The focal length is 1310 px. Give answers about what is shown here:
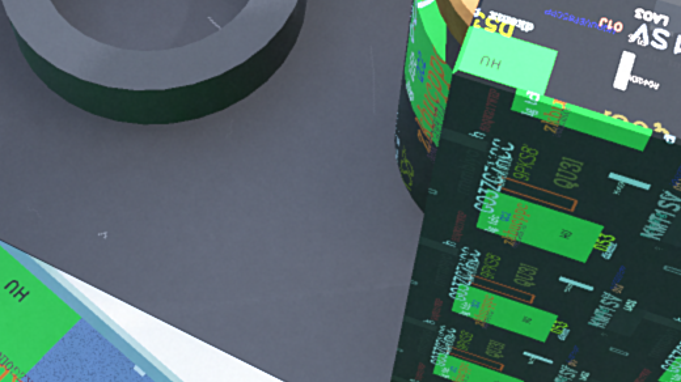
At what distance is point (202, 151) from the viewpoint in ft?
1.444

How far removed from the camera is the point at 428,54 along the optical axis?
352 millimetres

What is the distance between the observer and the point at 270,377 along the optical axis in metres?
0.410

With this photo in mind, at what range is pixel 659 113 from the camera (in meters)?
0.229

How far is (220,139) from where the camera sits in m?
0.442

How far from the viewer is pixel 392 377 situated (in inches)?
15.66

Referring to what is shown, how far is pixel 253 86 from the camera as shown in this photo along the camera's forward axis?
447 millimetres

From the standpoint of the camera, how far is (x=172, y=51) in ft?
1.406
